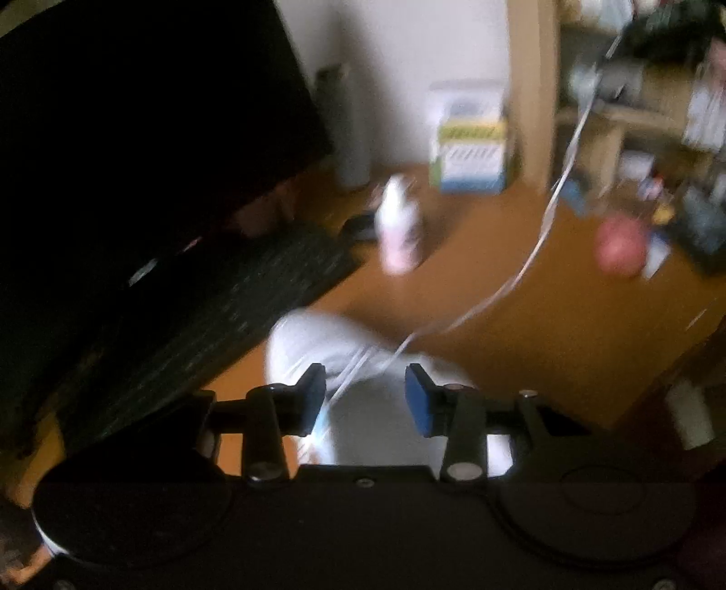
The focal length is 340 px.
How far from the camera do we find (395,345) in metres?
0.32

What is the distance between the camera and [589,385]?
248mm

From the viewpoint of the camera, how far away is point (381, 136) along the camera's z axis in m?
0.58

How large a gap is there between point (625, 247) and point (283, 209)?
0.46 m

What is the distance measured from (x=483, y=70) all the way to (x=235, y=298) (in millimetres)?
546

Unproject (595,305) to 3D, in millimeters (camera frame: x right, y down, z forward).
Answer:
(253, 12, 309)

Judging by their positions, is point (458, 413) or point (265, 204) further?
point (265, 204)

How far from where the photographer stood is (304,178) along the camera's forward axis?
62.6 cm

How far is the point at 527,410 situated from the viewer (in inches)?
3.44

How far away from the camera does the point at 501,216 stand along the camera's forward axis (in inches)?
17.57

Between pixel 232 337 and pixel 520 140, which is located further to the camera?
pixel 520 140

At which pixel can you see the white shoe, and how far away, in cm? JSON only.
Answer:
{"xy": [363, 386], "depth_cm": 21.4}

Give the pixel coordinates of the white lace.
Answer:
(525, 267)

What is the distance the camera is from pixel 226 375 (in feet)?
1.06

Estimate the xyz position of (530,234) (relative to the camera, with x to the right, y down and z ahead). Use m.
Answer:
(0.220, -0.079, 0.409)

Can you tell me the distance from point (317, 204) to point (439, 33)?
0.37 m

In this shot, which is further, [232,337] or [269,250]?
[269,250]

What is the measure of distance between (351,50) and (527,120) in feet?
1.05

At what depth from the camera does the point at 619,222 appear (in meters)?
0.31
